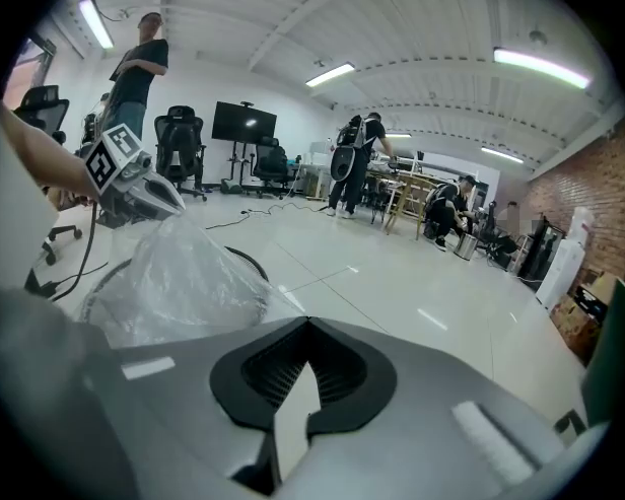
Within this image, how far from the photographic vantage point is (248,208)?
1658mm

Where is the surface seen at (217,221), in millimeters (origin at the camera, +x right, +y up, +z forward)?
(-771, 229, 1117)

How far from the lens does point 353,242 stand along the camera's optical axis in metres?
1.21

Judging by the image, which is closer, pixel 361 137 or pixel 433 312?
pixel 433 312

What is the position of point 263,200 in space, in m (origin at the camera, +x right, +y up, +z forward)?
(-0.796, 0.805, 2.347)

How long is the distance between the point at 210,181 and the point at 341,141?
265.4 centimetres

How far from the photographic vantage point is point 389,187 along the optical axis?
3.96 m

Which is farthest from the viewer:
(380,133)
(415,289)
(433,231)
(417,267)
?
(433,231)

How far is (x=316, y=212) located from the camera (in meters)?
2.12

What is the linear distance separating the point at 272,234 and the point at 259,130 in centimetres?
280.1

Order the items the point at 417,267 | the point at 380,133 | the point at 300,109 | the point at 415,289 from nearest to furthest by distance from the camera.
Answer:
the point at 415,289, the point at 417,267, the point at 380,133, the point at 300,109

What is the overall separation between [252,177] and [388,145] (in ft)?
9.13

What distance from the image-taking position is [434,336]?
1.447ft

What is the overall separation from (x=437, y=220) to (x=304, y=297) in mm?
2334

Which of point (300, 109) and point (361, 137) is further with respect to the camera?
point (300, 109)

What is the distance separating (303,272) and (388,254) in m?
0.76

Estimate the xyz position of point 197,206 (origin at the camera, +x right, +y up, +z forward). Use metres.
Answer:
(-1.298, 0.488, 1.449)

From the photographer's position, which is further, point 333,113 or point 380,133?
point 333,113

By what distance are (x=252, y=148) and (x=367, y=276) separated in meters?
3.42

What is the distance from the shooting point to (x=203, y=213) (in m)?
1.25

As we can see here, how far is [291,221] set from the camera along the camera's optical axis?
1451 mm

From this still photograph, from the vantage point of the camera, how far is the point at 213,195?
7.214 feet

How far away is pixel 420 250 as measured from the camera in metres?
1.41
